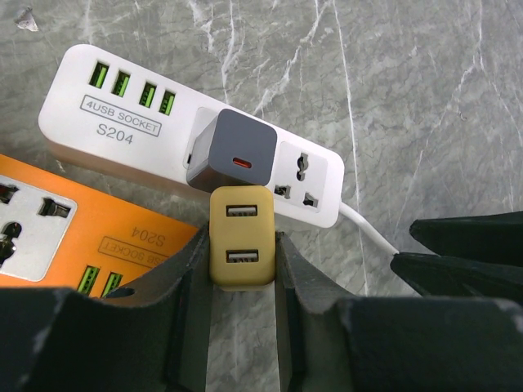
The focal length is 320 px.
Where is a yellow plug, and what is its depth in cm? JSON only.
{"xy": [242, 210], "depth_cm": 12.8}
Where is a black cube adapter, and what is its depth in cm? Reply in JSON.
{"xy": [233, 151], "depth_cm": 12.9}
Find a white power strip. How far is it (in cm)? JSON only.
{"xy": [111, 118], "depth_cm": 14.2}
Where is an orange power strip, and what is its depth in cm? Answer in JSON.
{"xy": [69, 234], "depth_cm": 12.8}
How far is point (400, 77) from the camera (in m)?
0.290
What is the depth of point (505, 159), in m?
0.358
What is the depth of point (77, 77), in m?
0.137
